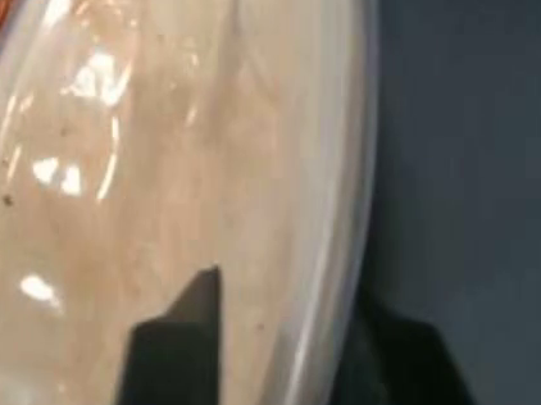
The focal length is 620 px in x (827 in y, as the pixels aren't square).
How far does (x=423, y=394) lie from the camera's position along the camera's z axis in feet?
0.32

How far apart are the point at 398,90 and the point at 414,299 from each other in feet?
0.18

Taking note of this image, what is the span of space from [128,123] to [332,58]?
0.404 ft

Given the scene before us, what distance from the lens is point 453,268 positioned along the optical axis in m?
0.17

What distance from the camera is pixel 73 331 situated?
0.643 ft

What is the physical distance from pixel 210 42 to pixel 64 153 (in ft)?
0.20

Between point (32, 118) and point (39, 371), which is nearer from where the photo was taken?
point (39, 371)

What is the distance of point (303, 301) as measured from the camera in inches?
4.02

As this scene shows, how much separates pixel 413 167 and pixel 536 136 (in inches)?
1.33

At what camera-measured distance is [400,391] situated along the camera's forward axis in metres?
0.10

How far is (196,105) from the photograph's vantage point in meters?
0.22

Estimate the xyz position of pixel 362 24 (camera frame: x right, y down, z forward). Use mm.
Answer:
(17, -24, 121)

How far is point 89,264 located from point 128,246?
0.57 inches

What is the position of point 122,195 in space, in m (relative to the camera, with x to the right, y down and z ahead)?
(-0.053, -0.002, 0.219)

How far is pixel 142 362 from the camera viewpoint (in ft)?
0.33

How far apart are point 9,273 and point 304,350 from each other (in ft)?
0.44

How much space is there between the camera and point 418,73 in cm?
20.1

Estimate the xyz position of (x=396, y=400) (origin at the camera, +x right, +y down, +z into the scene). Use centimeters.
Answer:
(1.9, 2.3, 9.5)

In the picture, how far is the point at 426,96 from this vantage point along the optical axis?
0.20 m
